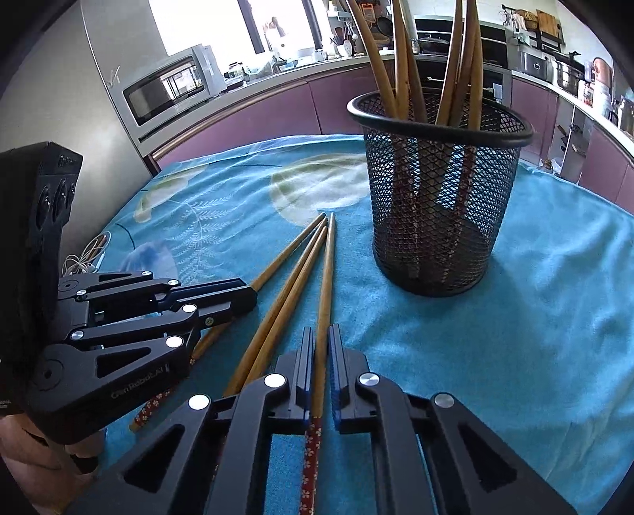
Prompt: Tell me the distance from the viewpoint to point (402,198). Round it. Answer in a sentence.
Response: It's 10 centimetres away.

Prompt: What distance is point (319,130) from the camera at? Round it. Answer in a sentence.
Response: The camera is 101 centimetres from point (319,130).

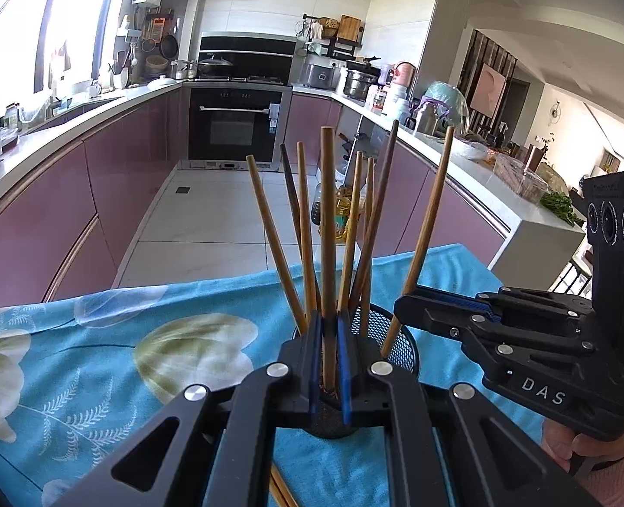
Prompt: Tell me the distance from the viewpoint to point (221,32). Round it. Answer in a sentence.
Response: It's 171 centimetres away.

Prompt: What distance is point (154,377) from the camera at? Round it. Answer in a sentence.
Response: The camera is 20 centimetres from point (154,377).

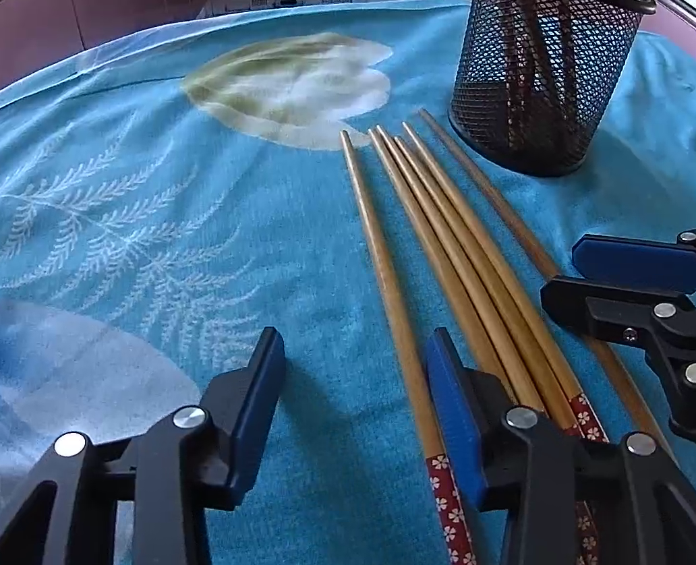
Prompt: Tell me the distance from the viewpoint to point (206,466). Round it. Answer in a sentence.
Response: It's 7 centimetres away.

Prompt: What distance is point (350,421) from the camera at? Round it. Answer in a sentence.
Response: The camera is 12 centimetres from point (350,421).

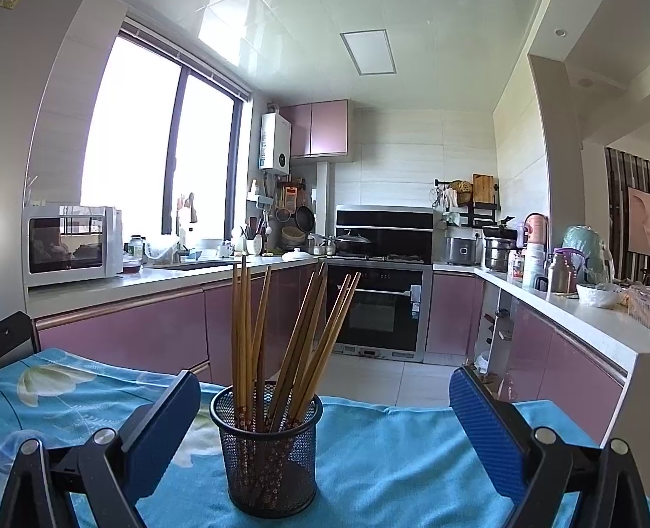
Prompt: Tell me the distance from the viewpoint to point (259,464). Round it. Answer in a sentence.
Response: It's 19 centimetres away.

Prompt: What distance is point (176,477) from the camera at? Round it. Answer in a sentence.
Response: The camera is 22 centimetres from point (176,477).

